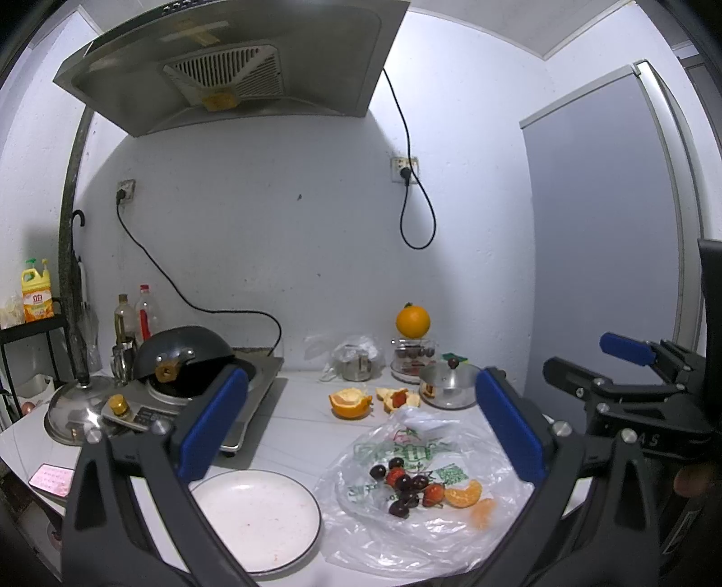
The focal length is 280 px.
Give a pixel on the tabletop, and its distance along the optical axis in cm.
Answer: (293, 434), 49 cm
